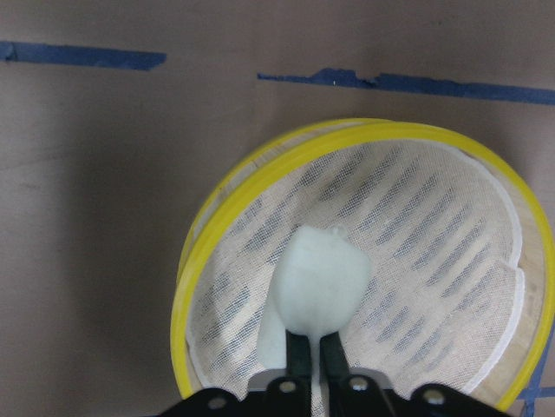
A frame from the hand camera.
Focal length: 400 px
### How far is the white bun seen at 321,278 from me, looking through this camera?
Approximately 15.0 cm

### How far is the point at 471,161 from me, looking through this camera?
Approximately 21.6 cm

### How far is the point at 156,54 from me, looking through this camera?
Approximately 22.0 cm

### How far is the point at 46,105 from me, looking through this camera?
Approximately 21.7 cm

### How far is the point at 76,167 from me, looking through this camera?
Approximately 22.8 cm

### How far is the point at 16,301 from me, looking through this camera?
Approximately 24.0 cm

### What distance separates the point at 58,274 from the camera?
Approximately 24.1 cm

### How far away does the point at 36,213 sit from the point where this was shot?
Approximately 23.0 cm

